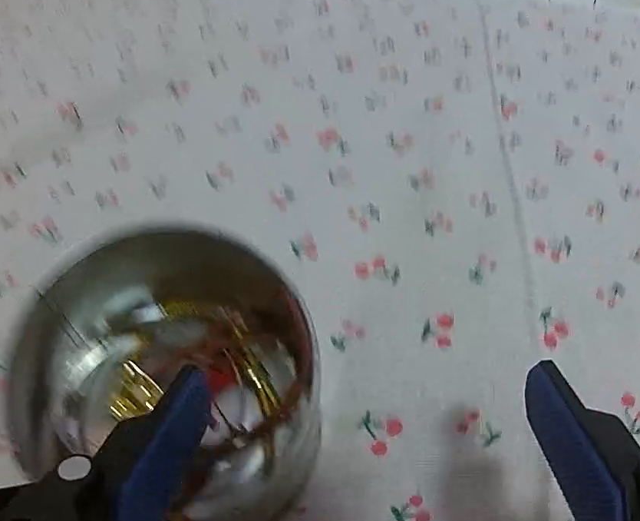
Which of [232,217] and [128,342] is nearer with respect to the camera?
[128,342]

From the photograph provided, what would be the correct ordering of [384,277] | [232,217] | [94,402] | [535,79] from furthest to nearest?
[535,79] > [232,217] > [384,277] > [94,402]

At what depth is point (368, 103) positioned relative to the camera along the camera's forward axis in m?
0.263

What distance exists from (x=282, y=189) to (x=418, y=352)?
0.337 feet

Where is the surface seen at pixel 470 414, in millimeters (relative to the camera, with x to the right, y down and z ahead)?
(50, 53, 149)

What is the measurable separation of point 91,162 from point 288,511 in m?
0.199

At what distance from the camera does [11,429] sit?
0.105 metres

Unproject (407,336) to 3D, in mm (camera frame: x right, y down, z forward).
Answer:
(32, 28, 172)

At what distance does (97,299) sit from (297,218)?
3.80 inches

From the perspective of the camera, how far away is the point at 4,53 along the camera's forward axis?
31.2 cm

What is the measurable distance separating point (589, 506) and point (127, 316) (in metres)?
0.157

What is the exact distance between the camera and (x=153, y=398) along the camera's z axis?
14.8cm

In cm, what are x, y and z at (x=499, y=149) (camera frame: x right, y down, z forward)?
(9.5, -5.9, 23.4)

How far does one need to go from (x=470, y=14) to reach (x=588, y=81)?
108 millimetres

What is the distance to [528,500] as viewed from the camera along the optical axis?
12.6cm

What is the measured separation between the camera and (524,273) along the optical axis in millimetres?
182

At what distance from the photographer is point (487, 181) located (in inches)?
8.60

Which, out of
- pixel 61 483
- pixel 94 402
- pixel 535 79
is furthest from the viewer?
pixel 535 79

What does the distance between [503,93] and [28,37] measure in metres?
0.403

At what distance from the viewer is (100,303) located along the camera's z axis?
6.12 inches

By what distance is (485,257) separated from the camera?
0.620ft

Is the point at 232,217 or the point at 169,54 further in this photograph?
the point at 169,54
